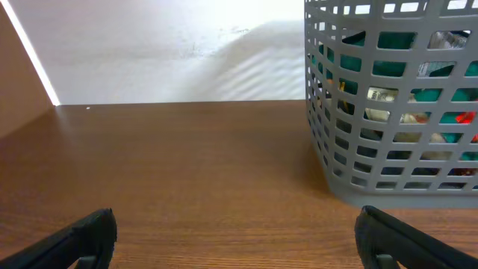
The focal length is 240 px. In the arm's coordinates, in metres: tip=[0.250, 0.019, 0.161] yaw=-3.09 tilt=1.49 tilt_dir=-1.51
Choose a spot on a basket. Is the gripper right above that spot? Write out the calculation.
Basket: at (405, 169)
Where the gripper would land: below the picture
Error right in the picture ≈ 0.174 m
Error up in the picture ≈ 0.139 m
Picture right, in the arm's axes = (cos(yaw), sin(yaw)) = (cos(-3.09), sin(-3.09)) = (-0.999, -0.052)
Picture up, in the arm's axes = (-sin(yaw), cos(yaw)) = (0.052, -0.999)
Move = error right * picture right + error up * picture up = 0.174 * (-0.999, -0.052) + 0.139 * (0.052, -0.999) = (-0.167, -0.148) m
Goal = tip + move = (0.250, 0.019) + (-0.167, -0.148) = (0.083, -0.129) m
Distance to move = sqrt((-0.167)^2 + (-0.148)^2) = 0.223 m
Lined up (within 0.02 m)? 0.223 >= 0.02, so no
